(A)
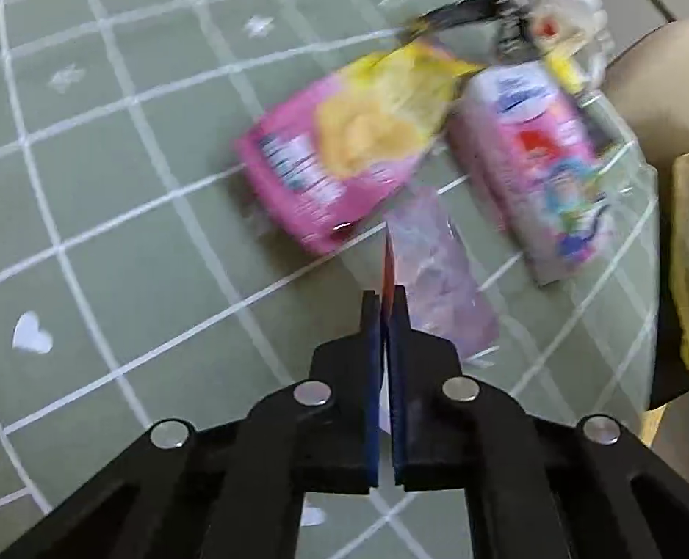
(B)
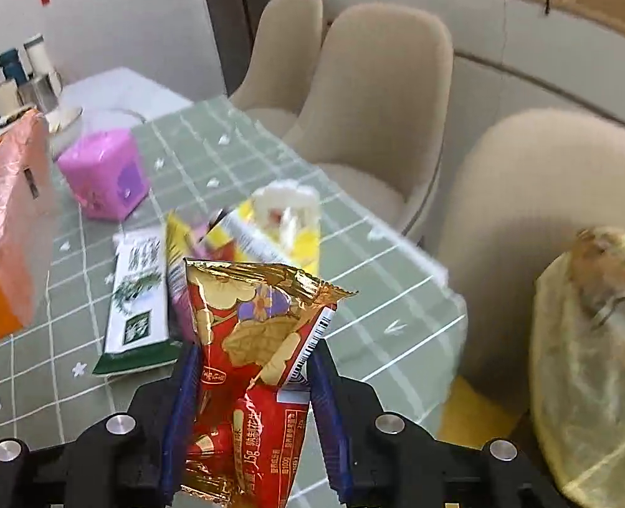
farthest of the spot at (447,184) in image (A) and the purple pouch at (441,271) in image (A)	the spot at (447,184) in image (A)
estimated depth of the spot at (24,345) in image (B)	290 mm
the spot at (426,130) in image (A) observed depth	193 mm
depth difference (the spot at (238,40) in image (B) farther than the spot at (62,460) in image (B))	1635 mm
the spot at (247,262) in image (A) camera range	164 mm
